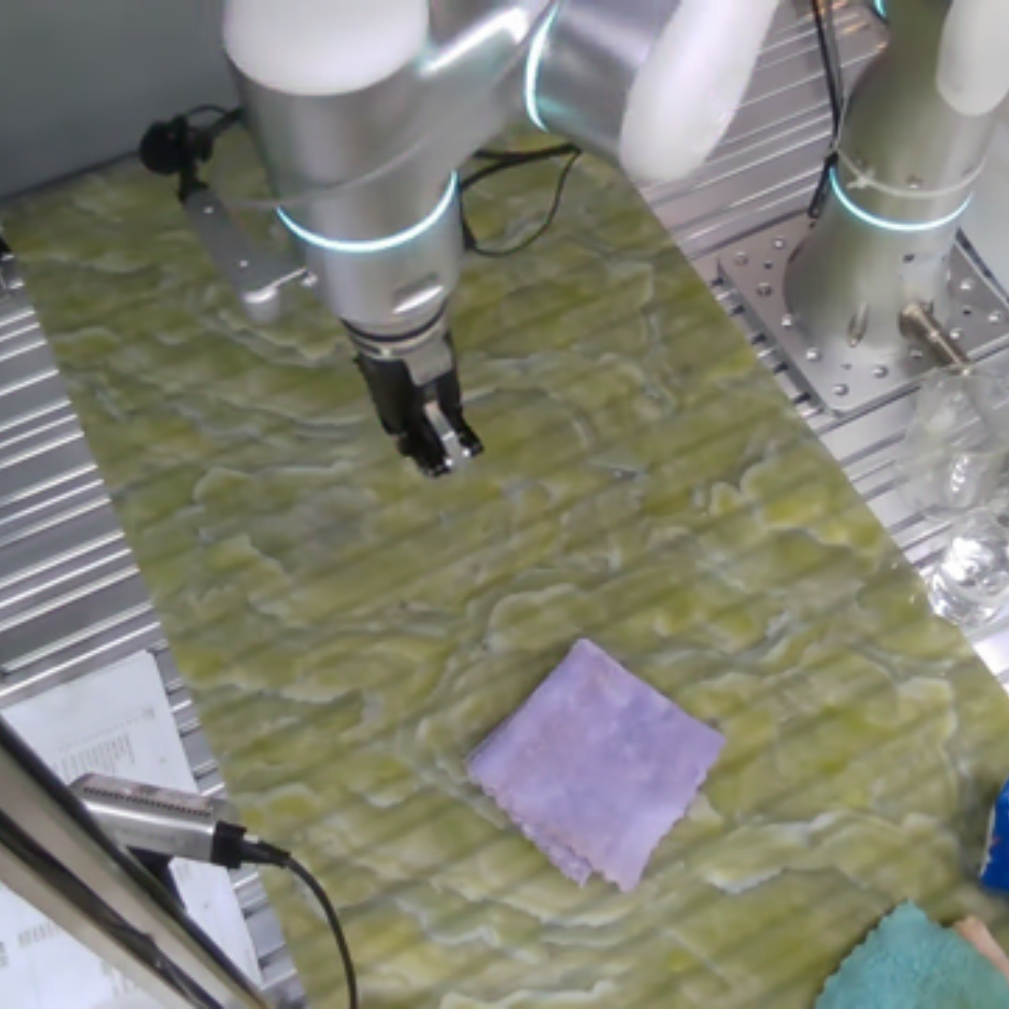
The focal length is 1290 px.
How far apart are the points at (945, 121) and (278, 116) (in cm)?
59.4
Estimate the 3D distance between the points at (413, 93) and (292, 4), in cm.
7.5
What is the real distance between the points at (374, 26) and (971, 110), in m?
0.591
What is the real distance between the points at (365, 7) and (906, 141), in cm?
59.1
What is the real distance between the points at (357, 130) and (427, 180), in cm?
6.3
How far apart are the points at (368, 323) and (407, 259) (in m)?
0.057
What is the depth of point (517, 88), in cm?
65.9
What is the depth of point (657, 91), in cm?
62.6
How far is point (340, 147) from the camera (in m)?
0.622
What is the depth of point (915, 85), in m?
0.993
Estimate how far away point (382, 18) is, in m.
0.572
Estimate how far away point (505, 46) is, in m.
0.638
